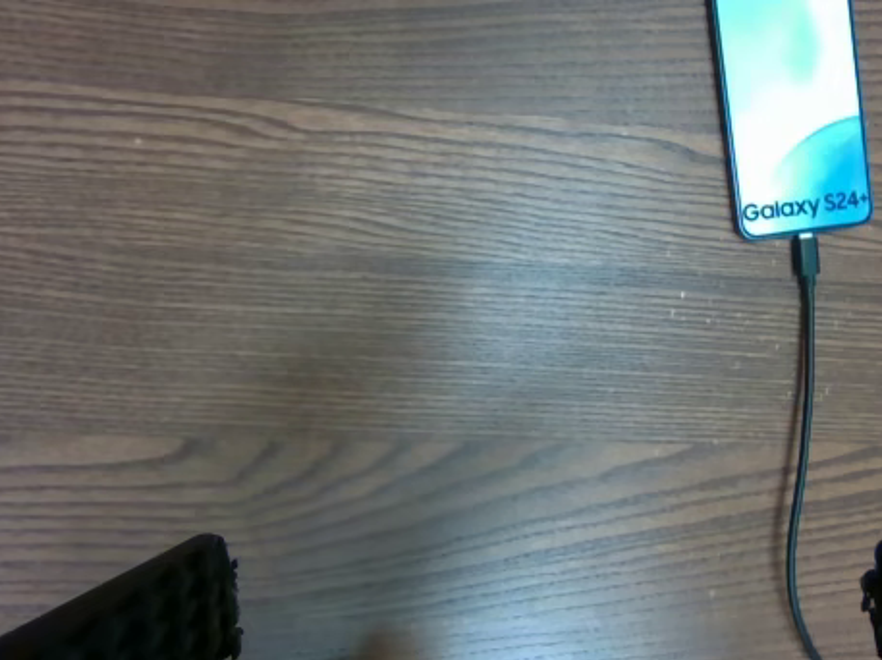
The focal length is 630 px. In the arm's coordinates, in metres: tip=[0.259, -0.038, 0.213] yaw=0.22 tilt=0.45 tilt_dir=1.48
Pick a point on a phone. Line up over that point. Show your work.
Phone: at (786, 39)
Where the gripper would land: (467, 400)
Offset right in the picture ≈ 0.161 m
Offset up in the picture ≈ 0.187 m
Picture right, in the arm's axes = (cos(yaw), sin(yaw)) = (cos(0.22), sin(0.22)) = (0.976, 0.218)
Picture up, in the arm's axes = (-sin(yaw), cos(yaw)) = (-0.218, 0.976)
Move = offset right × picture right + offset up × picture up = 0.161 × (0.976, 0.218) + 0.187 × (-0.218, 0.976) = (0.116, 0.218) m
New position = tip + move = (0.259, -0.038) + (0.116, 0.218) = (0.375, 0.180) m
Distance to move = √(0.116² + 0.218²) = 0.247 m
Already lined up (within 0.02 m)? 0.247 ≥ 0.02, so no
